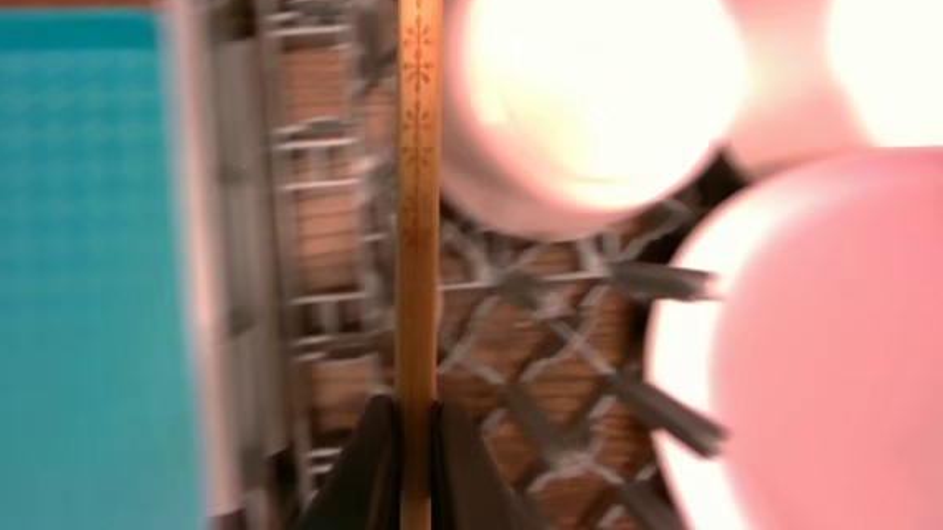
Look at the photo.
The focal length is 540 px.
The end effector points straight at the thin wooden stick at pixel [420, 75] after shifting 0.00 metres right and 0.06 metres up.
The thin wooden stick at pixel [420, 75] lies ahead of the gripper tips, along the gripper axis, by 0.01 metres.
